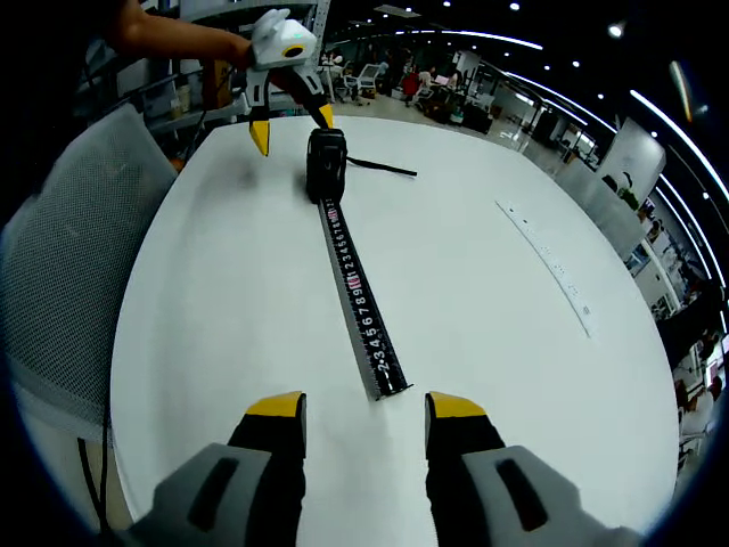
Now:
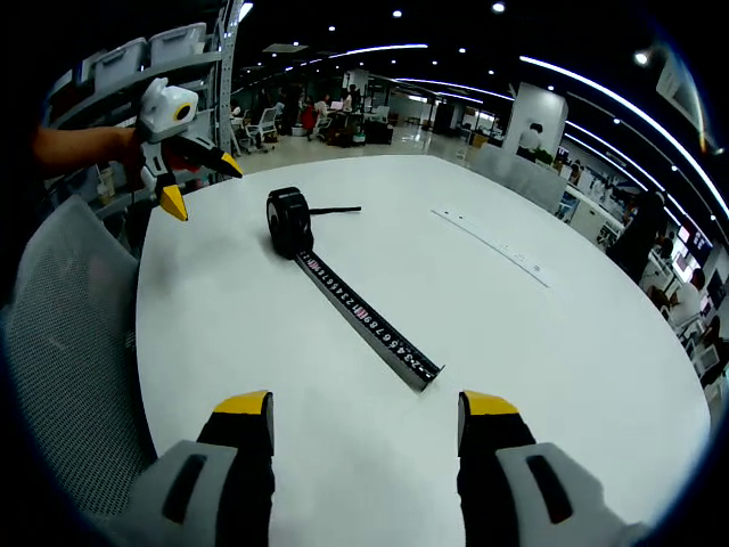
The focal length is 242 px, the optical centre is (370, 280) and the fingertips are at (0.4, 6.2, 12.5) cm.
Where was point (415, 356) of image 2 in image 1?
[387, 356]
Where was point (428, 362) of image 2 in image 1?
[398, 370]
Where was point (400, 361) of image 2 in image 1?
[366, 357]
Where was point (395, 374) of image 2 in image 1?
[358, 370]
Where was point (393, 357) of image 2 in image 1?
[362, 348]
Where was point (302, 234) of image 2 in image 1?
[333, 179]
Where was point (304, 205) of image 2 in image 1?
[342, 149]
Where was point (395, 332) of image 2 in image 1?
[379, 318]
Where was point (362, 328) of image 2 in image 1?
[346, 301]
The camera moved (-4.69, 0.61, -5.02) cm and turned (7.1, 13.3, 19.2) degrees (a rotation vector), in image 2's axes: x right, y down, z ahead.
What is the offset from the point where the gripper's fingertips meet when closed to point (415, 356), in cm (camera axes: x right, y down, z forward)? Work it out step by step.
Same point in image 1: (387, 356)
Lens distortion: small
Corrected for the turn = (387, 356) rotated by (-7.1, -13.3, -19.2) degrees = (361, 389)
Parallax in x = 361 - 415 = -54 px
Pixels from centre = 361 - 370 = -9 px
Depth = (focal length * move right - pixels from centre * move ahead) / parallax = (242 * (-4.69) - (-9) * (-5.02)) / (-54) = (-1134.98 - 45.18) / (-54) = -1180.16 / (-54) = 21.9 cm
Right of the camera: about 4.2 cm
Down from the camera: about 7.1 cm
From the fingertips = (right, down, depth) - fingertips = (4.2, 7.1, 21.9) - (0.4, 6.2, 12.5) = (3.8, 0.9, 9.4) cm
Between the fingers? no
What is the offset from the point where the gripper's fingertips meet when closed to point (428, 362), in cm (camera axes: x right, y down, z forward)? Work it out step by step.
Same point in image 1: (398, 370)
Lens distortion: small
Corrected for the turn = (398, 370) rotated by (-7.1, -13.3, -19.2) degrees = (377, 398)
Parallax in x = 377 - 428 = -51 px
Pixels from centre = 377 - 370 = 7 px
Depth = (focal length * move right - pixels from centre * move ahead) / parallax = (242 * (-4.69) - 7 * (-5.02)) / (-51) = (-1134.98 - (-35.14)) / (-51) = -1099.84 / (-51) = 21.6 cm
Right of the camera: about 5.5 cm
Down from the camera: about 7.7 cm
From the fingertips = (right, down, depth) - fingertips = (5.5, 7.7, 21.6) - (0.4, 6.2, 12.5) = (5.1, 1.5, 9.1) cm
Between the fingers? no
